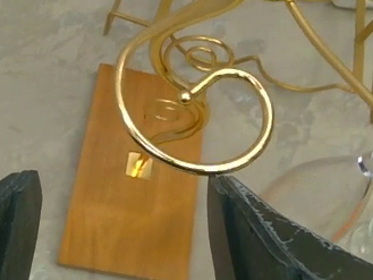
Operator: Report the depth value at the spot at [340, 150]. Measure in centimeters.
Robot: 58.1 cm from the camera.
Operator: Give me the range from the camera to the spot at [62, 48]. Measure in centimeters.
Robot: Looks like 53.8 cm.
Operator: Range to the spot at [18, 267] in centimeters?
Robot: I'd say 12.1 cm.
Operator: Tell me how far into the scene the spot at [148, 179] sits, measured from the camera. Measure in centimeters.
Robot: 48.7 cm.
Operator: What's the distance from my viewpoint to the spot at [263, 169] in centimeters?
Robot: Estimated at 54.6 cm.
